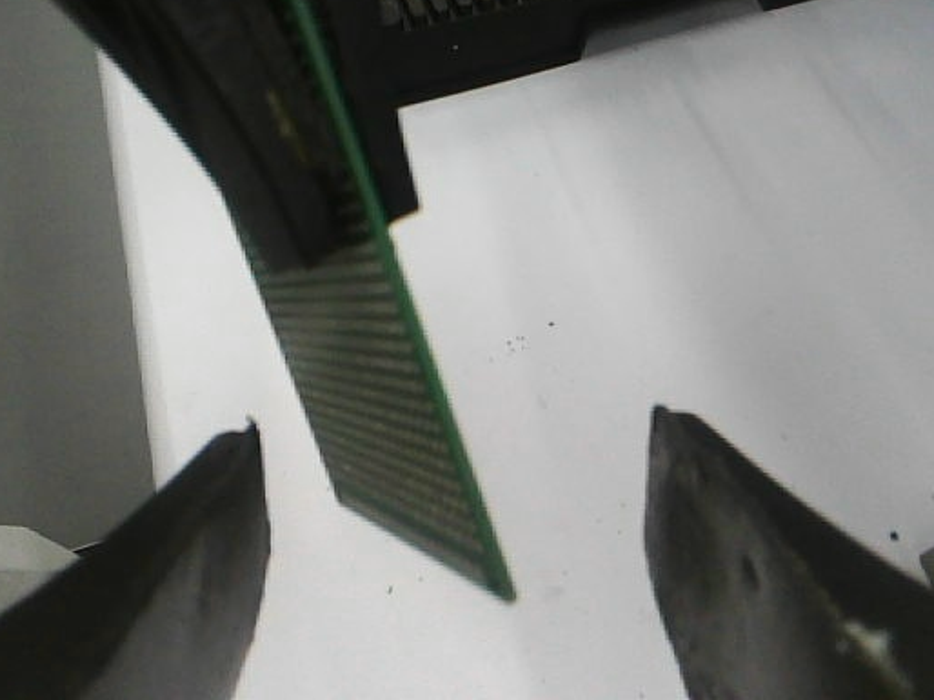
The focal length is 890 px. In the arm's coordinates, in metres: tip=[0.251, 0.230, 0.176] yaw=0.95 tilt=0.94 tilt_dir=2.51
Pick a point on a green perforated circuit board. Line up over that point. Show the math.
Green perforated circuit board: pixel (347, 328)
Spot straight below the gripper: (461, 488)
Offset right in the picture ≈ -0.016 m
Offset up in the picture ≈ 0.022 m
Picture right, in the arm's axes = (cos(yaw), sin(yaw)) = (cos(0.95), sin(0.95)) = (0.582, 0.813)
Picture up, in the arm's axes = (-sin(yaw), cos(yaw)) = (-0.813, 0.582)
Move = offset right × picture right + offset up × picture up = -0.016 × (0.582, 0.813) + 0.022 × (-0.813, 0.582) = (-0.027, 0.000) m
New position = tip + move = (0.251, 0.230) + (-0.027, 0.000) = (0.224, 0.230) m
Length of the move = √((-0.027)² + 0.000²) = 0.027 m
Lined up already (within 0.02 m)? 0.027 ≥ 0.02, so no
